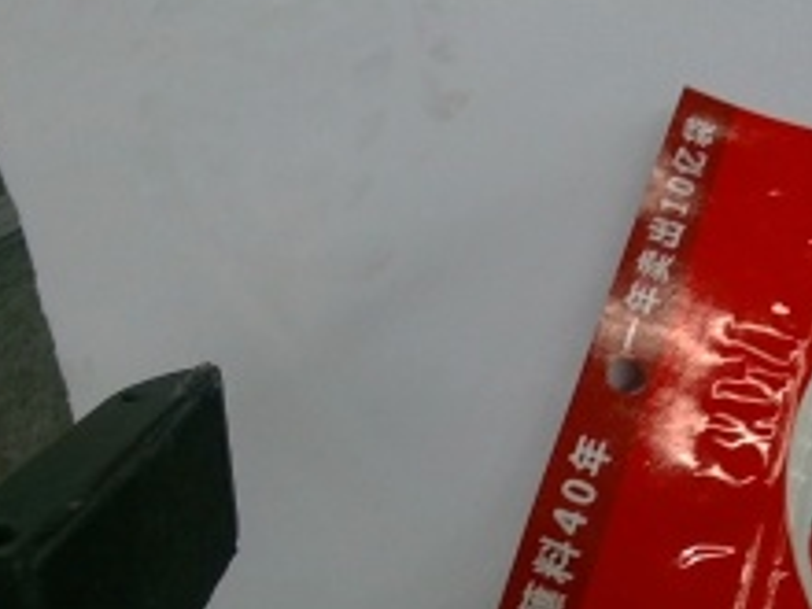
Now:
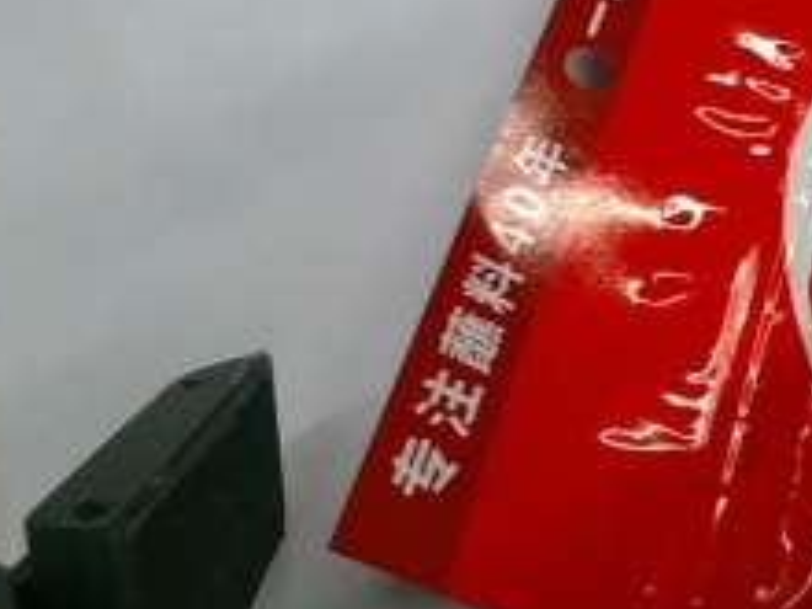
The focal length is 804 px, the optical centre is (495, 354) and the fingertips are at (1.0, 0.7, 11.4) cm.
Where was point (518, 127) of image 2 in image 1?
[573, 427]
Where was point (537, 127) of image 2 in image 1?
[587, 426]
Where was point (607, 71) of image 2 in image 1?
[640, 373]
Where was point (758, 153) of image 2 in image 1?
[764, 432]
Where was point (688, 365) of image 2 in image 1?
out of view
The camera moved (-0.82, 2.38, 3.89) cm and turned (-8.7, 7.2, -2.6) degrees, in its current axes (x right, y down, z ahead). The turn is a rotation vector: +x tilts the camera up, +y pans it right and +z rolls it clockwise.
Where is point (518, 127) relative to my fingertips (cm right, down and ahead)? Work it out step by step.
In image 1: (573, 427)
Lens distortion: small
Without the rotation = (573, 427) rotated by (8.7, -7.2, 2.6) degrees = (471, 306)
Shift in y = 306 - 127 = 179 px
Pixels from centre = 306 - 354 = -48 px
Depth = (focal length × move down - pixels from centre × move ahead) / shift = (804 × 2.38 - (-48) × 3.89) / 179 = (1913.52 - (-186.72)) / 179 = 2100.24 / 179 = 11.7 cm
Right of the camera = (x - centre x) × depth / focal length = (518 - 495) × 11.7 / 804 = 0.3 cm
Down from the camera = (y - centre y) × depth / focal length = (127 - 354) × 11.7 / 804 = -3.3 cm
Offset = (right, down, depth) - fingertips = (0.3, -3.3, 11.7) - (1.0, 0.7, 11.4) = (-0.7, -4.0, 0.3) cm
Is that point where the fingertips would close? no
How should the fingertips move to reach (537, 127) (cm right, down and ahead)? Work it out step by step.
In image 1: (587, 426)
Lens distortion: small
Without the rotation = (587, 426) rotated by (8.7, -7.2, 2.6) degrees = (485, 305)
Shift in y = 305 - 127 = 178 px
Pixels from centre = 305 - 354 = -49 px
Depth = (focal length × move down - pixels from centre × move ahead) / shift = (804 × 2.38 - (-49) × 3.89) / 178 = (1913.52 - (-190.61)) / 178 = 2104.13 / 178 = 11.8 cm
Right of the camera = (x - centre x) × depth / focal length = (537 - 495) × 11.8 / 804 = 0.6 cm
Down from the camera = (y - centre y) × depth / focal length = (127 - 354) × 11.8 / 804 = -3.3 cm
Offset = (right, down, depth) - fingertips = (0.6, -3.3, 11.8) - (1.0, 0.7, 11.4) = (-0.4, -4.0, 0.4) cm
Is that point where the fingertips would close? no
